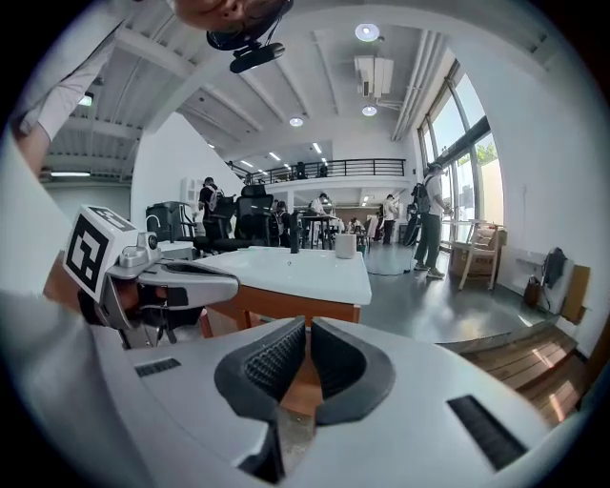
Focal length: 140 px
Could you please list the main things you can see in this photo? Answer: I can see gripper jaws, a white-topped table, office chairs, several people, large windows, a railed upper level and ceiling lights.
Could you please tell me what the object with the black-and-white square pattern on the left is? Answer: It is a white block with a black-and-white fiducial marker on it, mounted on a gripper device.
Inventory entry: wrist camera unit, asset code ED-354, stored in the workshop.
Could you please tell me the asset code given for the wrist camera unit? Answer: The asset code for the wrist camera unit is ED-354.
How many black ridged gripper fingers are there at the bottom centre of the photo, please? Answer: Two fingers.
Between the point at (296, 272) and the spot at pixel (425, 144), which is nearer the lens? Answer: point at (296, 272)
